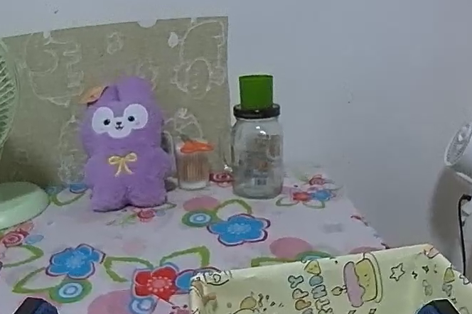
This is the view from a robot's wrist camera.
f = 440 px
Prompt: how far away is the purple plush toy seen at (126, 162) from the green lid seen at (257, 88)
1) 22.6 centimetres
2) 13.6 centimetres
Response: 1

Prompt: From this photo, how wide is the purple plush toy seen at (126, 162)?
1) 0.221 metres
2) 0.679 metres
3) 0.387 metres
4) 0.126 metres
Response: 4

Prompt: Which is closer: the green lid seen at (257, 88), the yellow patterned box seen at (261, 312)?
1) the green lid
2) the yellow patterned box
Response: 2

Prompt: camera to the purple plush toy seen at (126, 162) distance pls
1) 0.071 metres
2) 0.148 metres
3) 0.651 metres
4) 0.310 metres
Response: 3

